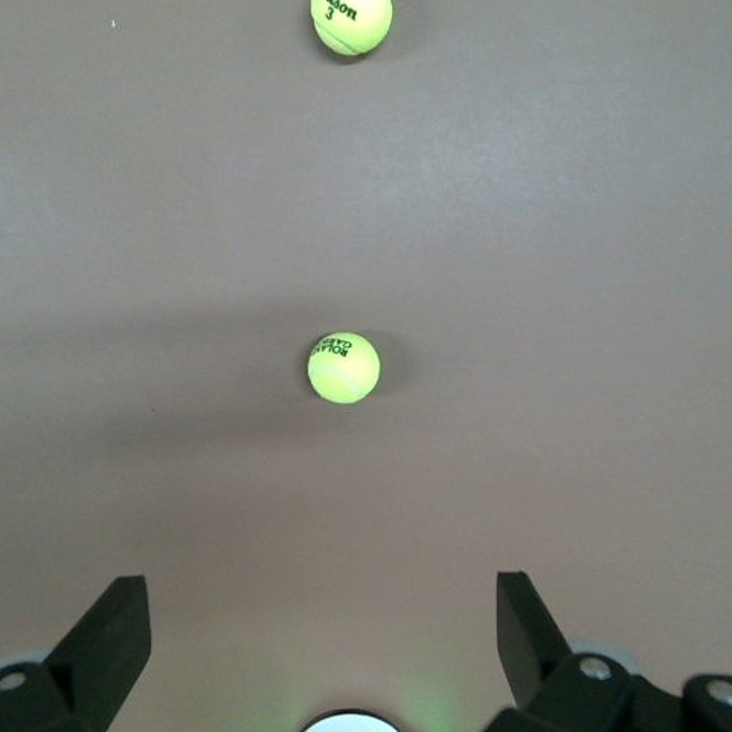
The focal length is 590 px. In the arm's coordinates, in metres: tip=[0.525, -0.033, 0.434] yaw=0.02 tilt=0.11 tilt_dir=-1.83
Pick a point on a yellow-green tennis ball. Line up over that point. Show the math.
Yellow-green tennis ball: pixel (343, 365)
Spot straight below the gripper: (358, 336)
Gap right in the image ≈ -0.013 m
Gap up in the image ≈ -0.023 m
Image right, in the arm's axes = (cos(yaw), sin(yaw)) = (cos(0.02), sin(0.02)) = (1.000, 0.020)
Image up, in the arm's axes = (-sin(yaw), cos(yaw)) = (-0.020, 1.000)
Move = gap right · image right + gap up · image up = -0.013 · (1.000, 0.020) + (-0.023) · (-0.020, 1.000) = (-0.013, -0.023) m
Goal = tip + move = (0.525, -0.033) + (-0.013, -0.023) = (0.512, -0.056) m
Length of the move = √((-0.013)² + (-0.023)²) = 0.026 m
Lined up before moving (within 0.02 m)? 0.026 ≥ 0.02, so no
